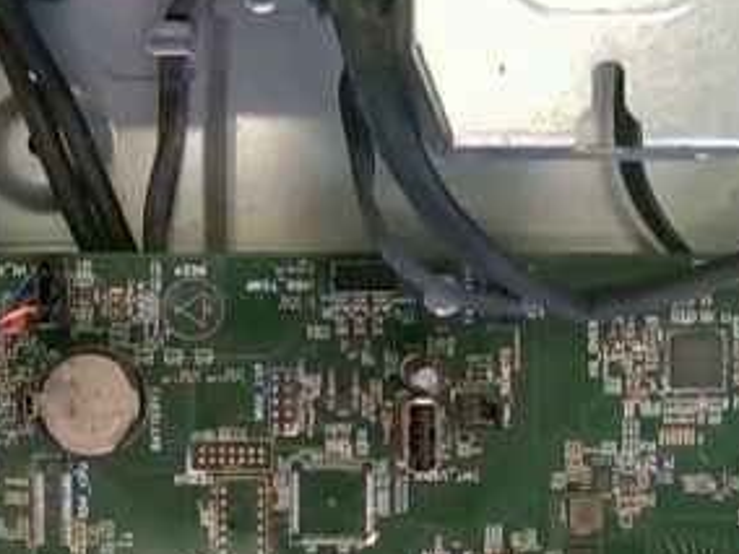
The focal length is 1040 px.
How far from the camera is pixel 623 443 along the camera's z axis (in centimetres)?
21.5

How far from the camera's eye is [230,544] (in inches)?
8.15

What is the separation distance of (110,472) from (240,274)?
48 mm

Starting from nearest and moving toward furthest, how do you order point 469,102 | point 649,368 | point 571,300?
point 469,102 < point 571,300 < point 649,368

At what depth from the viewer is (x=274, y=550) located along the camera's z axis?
0.21 metres

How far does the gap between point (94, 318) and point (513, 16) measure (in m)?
0.11

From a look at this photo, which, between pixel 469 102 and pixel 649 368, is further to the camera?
pixel 649 368

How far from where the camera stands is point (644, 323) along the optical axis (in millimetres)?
216

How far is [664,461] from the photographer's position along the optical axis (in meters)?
0.21

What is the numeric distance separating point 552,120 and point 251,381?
99 millimetres

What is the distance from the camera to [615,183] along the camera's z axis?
0.751 feet

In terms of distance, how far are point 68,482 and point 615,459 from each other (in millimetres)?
111

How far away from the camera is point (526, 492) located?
213mm

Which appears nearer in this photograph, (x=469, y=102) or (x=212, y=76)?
(x=469, y=102)

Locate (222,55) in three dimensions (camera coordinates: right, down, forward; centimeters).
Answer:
(-3.2, -4.8, 22.4)

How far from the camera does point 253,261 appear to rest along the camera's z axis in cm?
20.9

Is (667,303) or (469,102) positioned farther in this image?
(667,303)

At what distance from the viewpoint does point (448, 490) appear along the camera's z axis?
0.21 metres

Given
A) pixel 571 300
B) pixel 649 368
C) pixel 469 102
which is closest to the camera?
pixel 469 102

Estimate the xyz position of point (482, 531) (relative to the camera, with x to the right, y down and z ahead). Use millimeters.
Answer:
(23, 52, 212)

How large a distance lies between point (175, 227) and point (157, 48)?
3.8 cm

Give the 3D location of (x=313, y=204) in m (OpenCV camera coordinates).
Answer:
(-0.012, -0.016, 0.224)

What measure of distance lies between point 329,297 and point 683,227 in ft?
0.26
